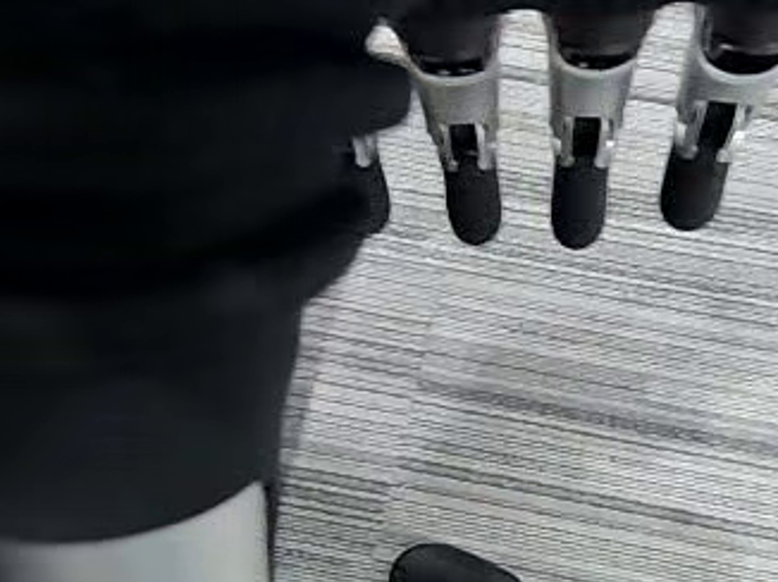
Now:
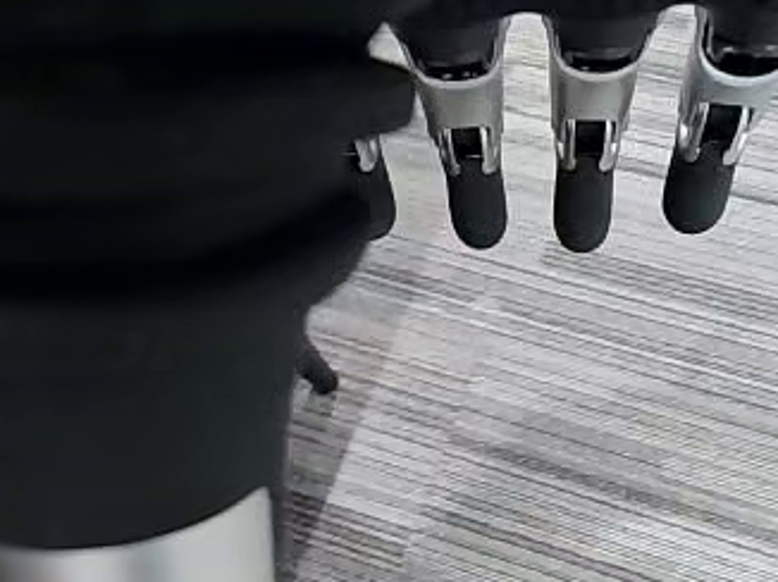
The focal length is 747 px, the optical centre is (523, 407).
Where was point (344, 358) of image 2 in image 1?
hidden
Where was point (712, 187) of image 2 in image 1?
on the gripper
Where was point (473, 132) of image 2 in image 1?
on the gripper
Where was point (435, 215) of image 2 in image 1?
hidden
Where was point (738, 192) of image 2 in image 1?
hidden
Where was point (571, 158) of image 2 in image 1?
on the gripper
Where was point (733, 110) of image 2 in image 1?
on the gripper
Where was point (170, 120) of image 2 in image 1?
on the gripper
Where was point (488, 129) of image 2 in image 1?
on the gripper
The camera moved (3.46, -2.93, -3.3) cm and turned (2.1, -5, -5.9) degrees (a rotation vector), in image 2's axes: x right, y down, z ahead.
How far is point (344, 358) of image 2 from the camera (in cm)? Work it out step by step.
Match in image 1: hidden, so can't triangulate
Estimated depth ≈ 69.4 cm
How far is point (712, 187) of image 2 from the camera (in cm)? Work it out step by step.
Match in image 1: it moves with the camera, so can't triangulate
Estimated depth ≈ 16.7 cm
